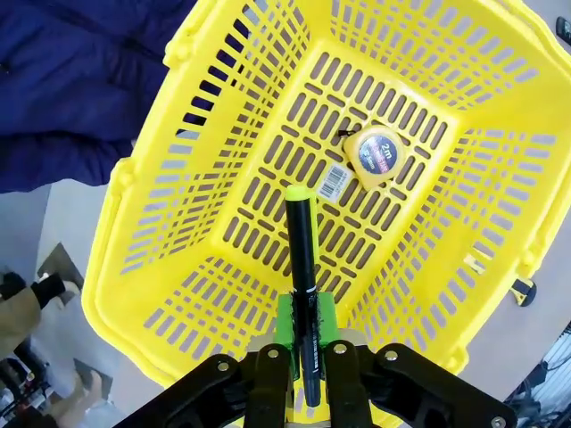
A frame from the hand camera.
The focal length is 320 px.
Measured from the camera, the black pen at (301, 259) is 5 inches away.
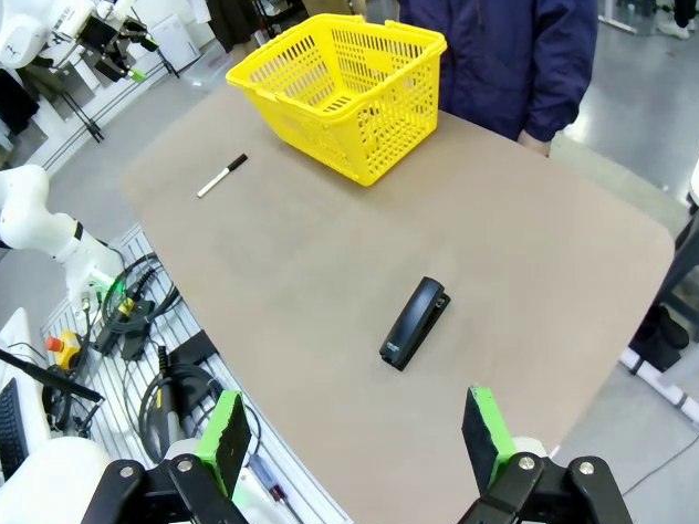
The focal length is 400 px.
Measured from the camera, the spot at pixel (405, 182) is 26 inches away.
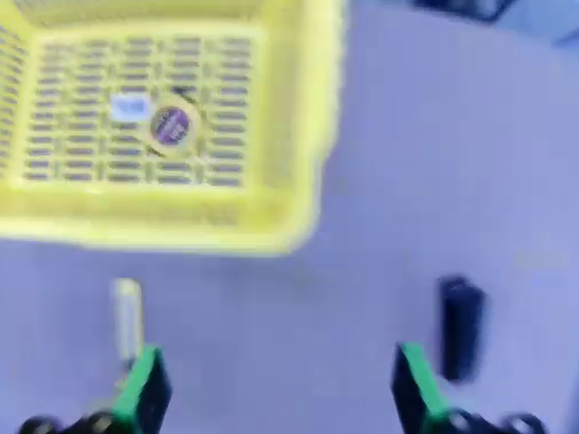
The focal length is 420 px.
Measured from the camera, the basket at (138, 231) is 9 inches away.
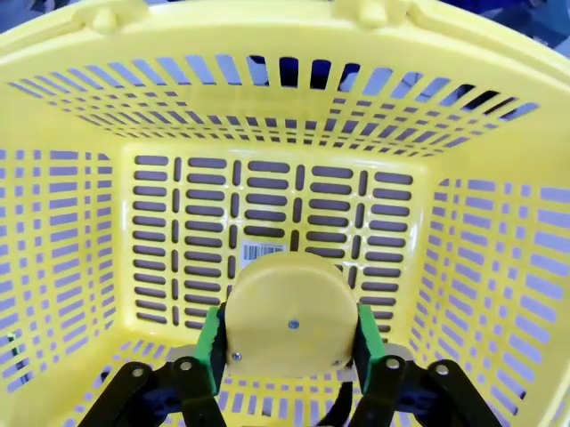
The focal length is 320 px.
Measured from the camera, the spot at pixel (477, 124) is 6 inches away.
